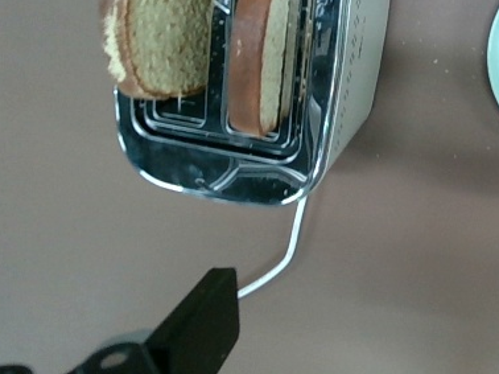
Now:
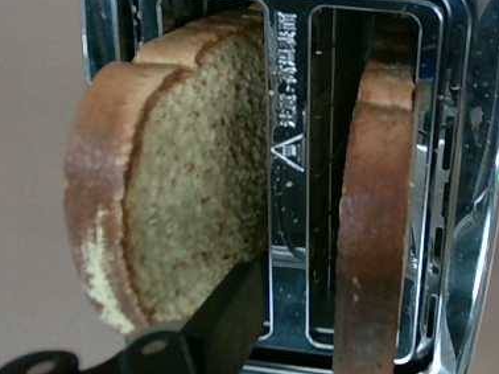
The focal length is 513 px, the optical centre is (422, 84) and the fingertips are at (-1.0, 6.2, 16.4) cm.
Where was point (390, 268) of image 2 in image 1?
[257, 39]
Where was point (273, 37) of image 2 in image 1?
out of view
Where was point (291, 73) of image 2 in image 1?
out of view
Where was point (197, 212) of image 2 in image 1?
[167, 28]
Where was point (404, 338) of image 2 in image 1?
[284, 131]
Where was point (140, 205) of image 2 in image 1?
[136, 2]
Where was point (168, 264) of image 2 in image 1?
[147, 47]
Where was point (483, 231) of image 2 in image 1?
[333, 62]
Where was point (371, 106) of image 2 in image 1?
out of view
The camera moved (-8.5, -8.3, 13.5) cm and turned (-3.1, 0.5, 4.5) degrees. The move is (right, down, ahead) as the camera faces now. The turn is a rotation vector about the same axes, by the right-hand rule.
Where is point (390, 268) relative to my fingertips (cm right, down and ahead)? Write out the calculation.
Match in image 1: (257, 39)
Lens distortion: small
Without the rotation = (257, 39) rotated by (3.1, -0.5, -4.5) degrees = (247, 24)
Parallax in y = 24 - 268 = -244 px
Pixels from centre = 24 - 84 = -60 px
Depth = (focal length · move down - pixels from centre · move ahead) / parallax = (513 · (-8.3) - (-60) · 13.5) / (-244) = (-4257.9 - (-810)) / (-244) = -3447.9 / (-244) = 14.1 cm
Right of the camera = (x - centre x) · depth / focal length = (390 - 422) · 14.1 / 513 = -0.9 cm
Down from the camera = (y - centre y) · depth / focal length = (268 - 84) · 14.1 / 513 = 5.1 cm
From the fingertips = (right, down, depth) - fingertips = (-0.9, 5.1, 14.1) - (-1.0, 6.2, 16.4) = (0.1, -1.1, -2.3) cm
Would closing now pinch that exact spot? maybe
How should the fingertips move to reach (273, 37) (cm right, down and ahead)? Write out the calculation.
Match in image 1: out of view, so can't triangulate
Depth by eye ≈ 17.0 cm
Right of the camera = (x - centre x) · depth / focal length = (273 - 422) · 17.0 / 513 = -4.9 cm
Down from the camera = (y - centre y) · depth / focal length = (37 - 84) · 17.0 / 513 = -1.6 cm
From the fingertips = (right, down, depth) - fingertips = (-4.9, -1.6, 17.0) - (-1.0, 6.2, 16.4) = (-3.9, -7.8, 0.6) cm
Would closing now pinch that exact spot? no
